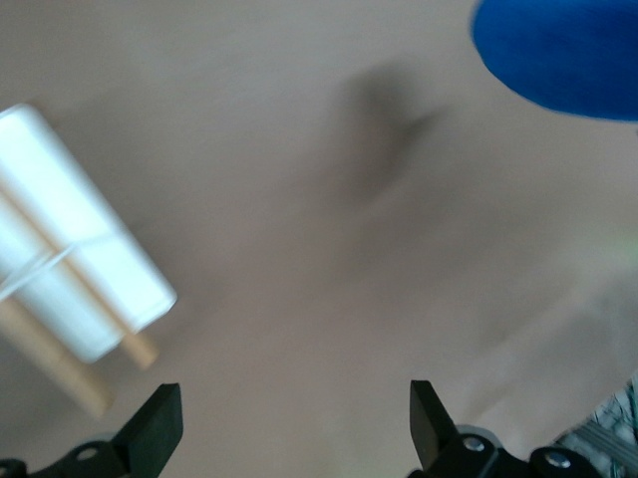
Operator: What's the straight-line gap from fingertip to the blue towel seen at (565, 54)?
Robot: 32.6 centimeters.
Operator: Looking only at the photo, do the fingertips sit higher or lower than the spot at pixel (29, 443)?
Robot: Higher.
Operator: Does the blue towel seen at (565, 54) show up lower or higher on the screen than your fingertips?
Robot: Higher.
